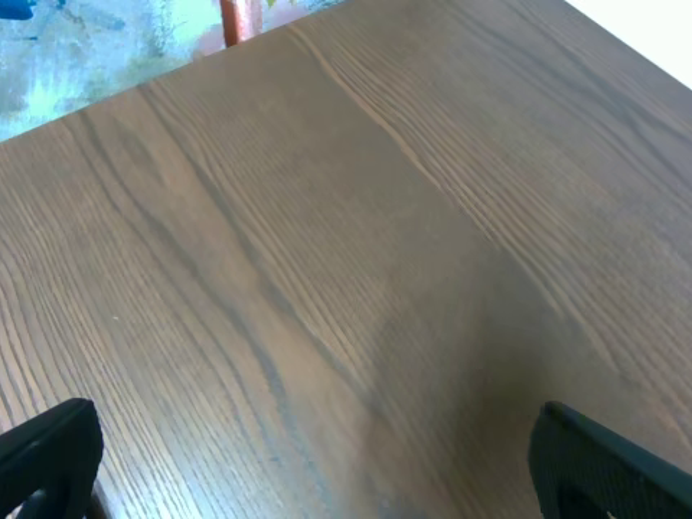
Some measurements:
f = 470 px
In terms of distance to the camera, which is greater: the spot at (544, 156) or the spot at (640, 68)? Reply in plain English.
Comparing how far the spot at (544, 156) and the spot at (640, 68) are from the camera, the farther is the spot at (640, 68).

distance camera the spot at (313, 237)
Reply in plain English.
The camera is separated from the spot at (313, 237) by 43.5 cm.

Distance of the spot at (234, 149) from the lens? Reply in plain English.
The spot at (234, 149) sits 47.6 cm from the camera.

